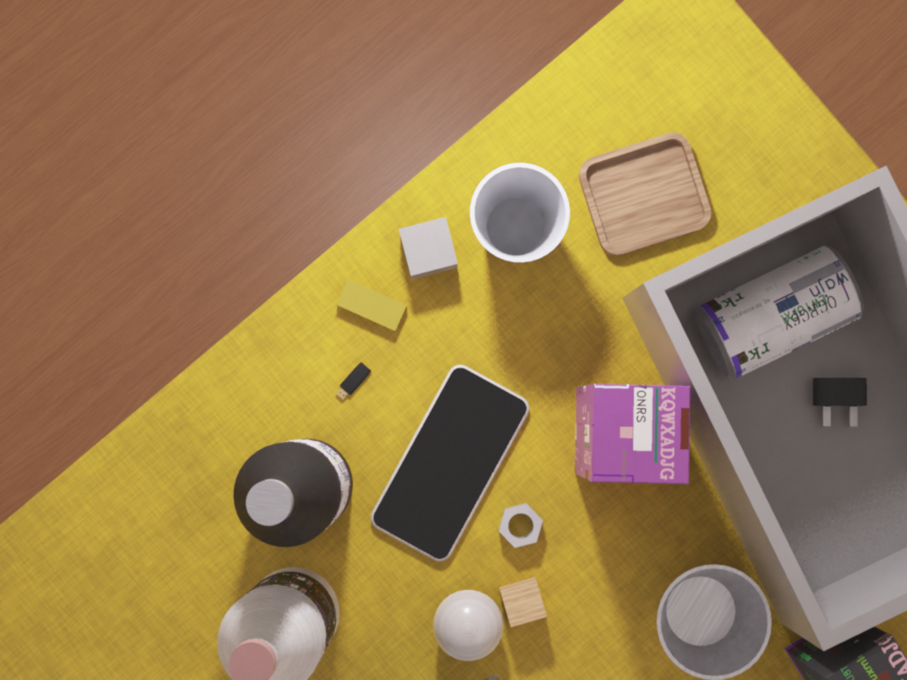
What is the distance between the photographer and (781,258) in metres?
1.471

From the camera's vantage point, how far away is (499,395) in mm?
1462

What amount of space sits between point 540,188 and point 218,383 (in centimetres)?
31.5

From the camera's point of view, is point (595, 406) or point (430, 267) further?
point (430, 267)

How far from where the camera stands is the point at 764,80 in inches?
58.29

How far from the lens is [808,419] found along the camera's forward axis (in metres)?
1.466

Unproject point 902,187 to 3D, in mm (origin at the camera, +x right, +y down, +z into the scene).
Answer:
(604, -205, 2376)

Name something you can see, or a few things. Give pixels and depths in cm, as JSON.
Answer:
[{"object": "plug", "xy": [353, 380], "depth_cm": 146.6}]

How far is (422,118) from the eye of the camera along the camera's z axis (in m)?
2.381

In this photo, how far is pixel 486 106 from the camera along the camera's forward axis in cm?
238.1

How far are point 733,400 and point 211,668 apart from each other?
0.486m

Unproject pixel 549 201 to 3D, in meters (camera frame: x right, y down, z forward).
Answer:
(0.077, -0.112, 1.420)

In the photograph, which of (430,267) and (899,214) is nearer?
(899,214)

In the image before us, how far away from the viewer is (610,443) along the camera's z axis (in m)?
1.279

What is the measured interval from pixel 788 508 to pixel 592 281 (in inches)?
9.80

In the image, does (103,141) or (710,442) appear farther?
(103,141)

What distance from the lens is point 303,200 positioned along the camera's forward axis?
93.57 inches

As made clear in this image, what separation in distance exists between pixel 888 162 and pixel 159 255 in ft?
3.242
